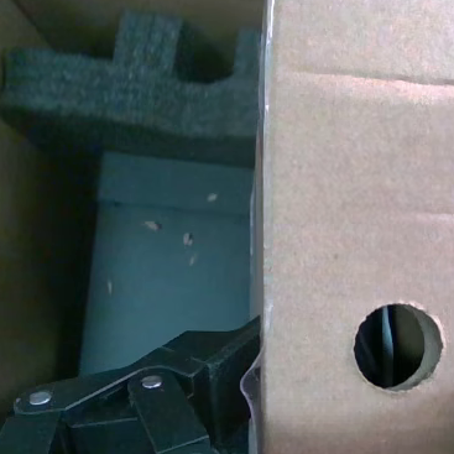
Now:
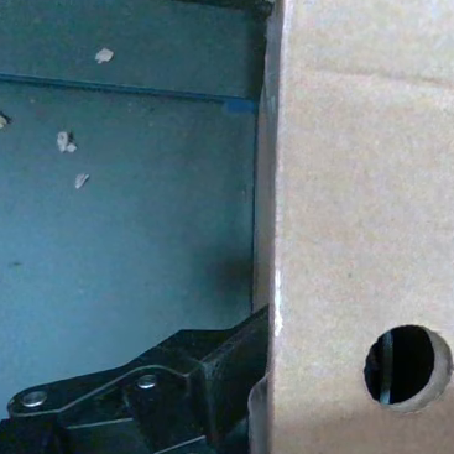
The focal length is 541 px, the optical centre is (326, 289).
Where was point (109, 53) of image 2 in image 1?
[215, 195]
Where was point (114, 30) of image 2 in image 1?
[218, 183]
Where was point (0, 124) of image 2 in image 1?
[155, 228]
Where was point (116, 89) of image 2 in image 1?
[216, 213]
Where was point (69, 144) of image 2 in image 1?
[189, 241]
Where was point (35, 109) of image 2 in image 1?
[173, 222]
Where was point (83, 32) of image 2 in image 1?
[202, 184]
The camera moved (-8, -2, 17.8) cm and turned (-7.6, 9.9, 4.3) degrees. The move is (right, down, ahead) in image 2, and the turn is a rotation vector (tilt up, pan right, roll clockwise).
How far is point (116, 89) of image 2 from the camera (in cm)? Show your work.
Same point in image 1: (216, 213)
Lens distortion: small
Corrected for the turn = (216, 213) rotated by (7.6, -9.9, -4.3) degrees = (101, 145)
Parallax in y = 145 - 89 = 56 px
Pixels from centre = 145 - 289 = -144 px
Depth = (focal length × move down - pixels from centre × move ahead) / parallax = (541 × (-2) - (-144) × 17.8) / 56 = (-1082 - (-2563.2)) / 56 = 1481.2 / 56 = 26.4 cm
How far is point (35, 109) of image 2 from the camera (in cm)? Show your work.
Same point in image 1: (173, 222)
Lens distortion: small
Corrected for the turn = (173, 222) rotated by (7.6, -9.9, -4.3) degrees = (52, 157)
Parallax in y = 157 - 109 = 48 px
Pixels from centre = 157 - 289 = -132 px
Depth = (focal length × move down - pixels from centre × move ahead) / parallax = (541 × (-2) - (-132) × 17.8) / 48 = (-1082 - (-2349.6)) / 48 = 1267.6 / 48 = 26.4 cm
